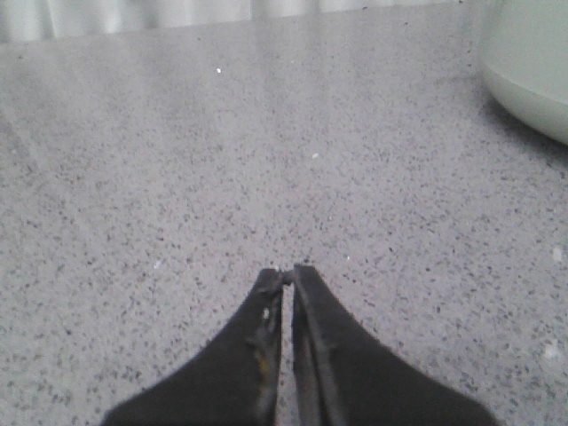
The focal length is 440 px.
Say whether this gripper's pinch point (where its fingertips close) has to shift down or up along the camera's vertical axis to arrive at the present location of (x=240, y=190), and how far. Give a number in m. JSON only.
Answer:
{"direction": "up", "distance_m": 0.036}

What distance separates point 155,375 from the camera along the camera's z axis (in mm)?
156

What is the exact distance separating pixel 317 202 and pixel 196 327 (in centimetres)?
9.4

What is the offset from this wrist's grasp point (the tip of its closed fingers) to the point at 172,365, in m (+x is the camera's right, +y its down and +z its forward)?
(-0.040, 0.028, 0.043)

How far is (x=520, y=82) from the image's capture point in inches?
9.39

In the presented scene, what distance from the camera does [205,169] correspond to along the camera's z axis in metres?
0.274

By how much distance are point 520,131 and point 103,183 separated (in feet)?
0.860

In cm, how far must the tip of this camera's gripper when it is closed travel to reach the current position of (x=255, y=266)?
8.2

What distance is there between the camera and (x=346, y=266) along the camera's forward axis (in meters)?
0.192

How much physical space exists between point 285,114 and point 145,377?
22.6 centimetres

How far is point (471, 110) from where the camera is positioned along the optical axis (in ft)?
1.015

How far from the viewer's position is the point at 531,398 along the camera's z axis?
13.8 cm

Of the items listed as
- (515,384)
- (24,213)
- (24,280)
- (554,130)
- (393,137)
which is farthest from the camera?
(393,137)

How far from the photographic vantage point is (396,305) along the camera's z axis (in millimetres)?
173

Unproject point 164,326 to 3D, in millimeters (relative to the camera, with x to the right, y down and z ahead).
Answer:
(-47, 52, 174)

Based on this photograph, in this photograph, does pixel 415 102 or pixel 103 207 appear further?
pixel 415 102

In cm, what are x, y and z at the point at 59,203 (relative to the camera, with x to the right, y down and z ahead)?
(-13.1, 0.5, 25.7)

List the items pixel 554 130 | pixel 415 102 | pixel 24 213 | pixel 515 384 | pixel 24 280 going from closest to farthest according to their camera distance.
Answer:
pixel 515 384
pixel 24 280
pixel 554 130
pixel 24 213
pixel 415 102

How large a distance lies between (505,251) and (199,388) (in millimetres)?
170

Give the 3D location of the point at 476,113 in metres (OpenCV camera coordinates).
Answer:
(0.133, -0.057, 0.306)

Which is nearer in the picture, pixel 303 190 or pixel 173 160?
pixel 303 190

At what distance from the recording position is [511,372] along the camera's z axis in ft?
0.479

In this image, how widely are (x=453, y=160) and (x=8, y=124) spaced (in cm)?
34.8

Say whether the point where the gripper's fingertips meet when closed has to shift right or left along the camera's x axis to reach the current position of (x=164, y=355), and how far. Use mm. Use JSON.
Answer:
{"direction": "left", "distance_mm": 44}

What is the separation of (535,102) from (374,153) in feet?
0.290

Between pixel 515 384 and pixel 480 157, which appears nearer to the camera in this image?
pixel 515 384

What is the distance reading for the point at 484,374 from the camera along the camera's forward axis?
14.6 centimetres
